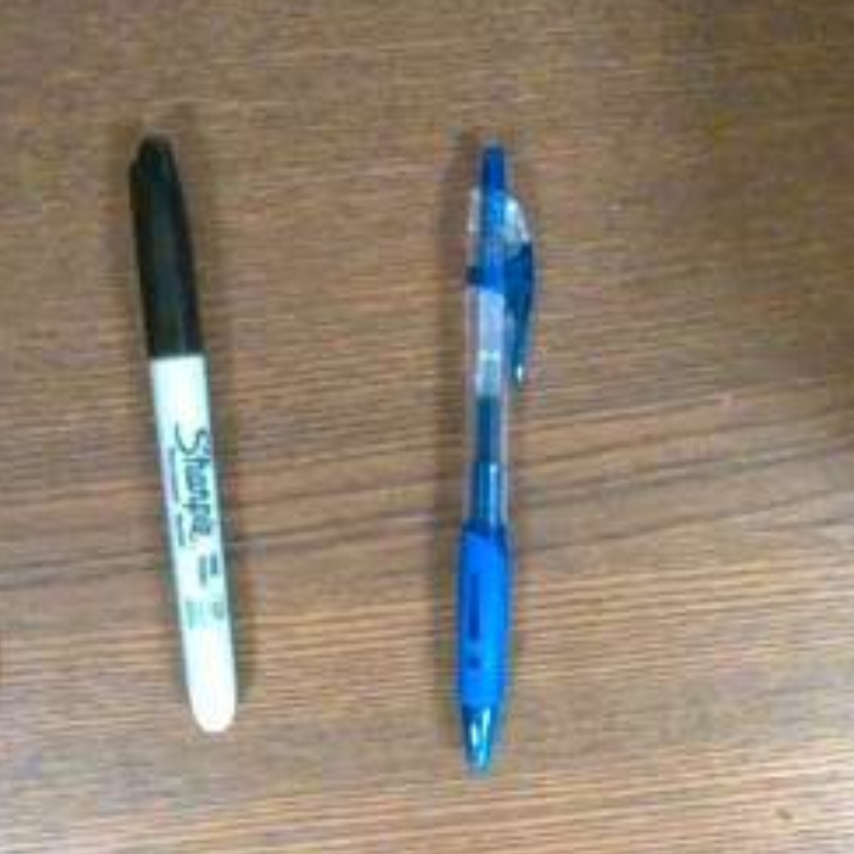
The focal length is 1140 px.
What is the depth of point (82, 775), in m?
0.265
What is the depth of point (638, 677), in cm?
27.2
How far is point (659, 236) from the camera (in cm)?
27.4
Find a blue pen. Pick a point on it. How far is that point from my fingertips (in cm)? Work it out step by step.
Where the fingertips would meet: at (480, 713), depth ≈ 9.5 cm
Blue pen: at (488, 449), depth ≈ 26.6 cm
Ahead = object depth - fingertip depth = 26.6 - 9.5 = 17.1 cm
Right of the fingertips ≈ 0.0 cm
Down from the fingertips ≈ -0.2 cm
Distance = √(ahead² + right² + down²) = √(17.1² + 0.0² + (-0.2)²) = 17.1 cm
